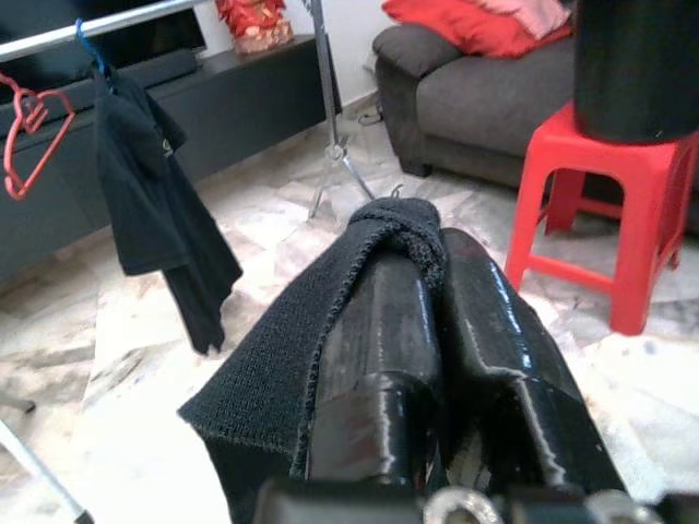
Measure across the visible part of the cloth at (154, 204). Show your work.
True span ≈ 63.9 cm
Endpoints: (99, 73), (215, 347)
Span in the image = √((215 - 99)² + (347 - 73)²) = 298 px
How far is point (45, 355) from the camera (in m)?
1.31
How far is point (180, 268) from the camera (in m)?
0.93
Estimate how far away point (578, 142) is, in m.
0.91
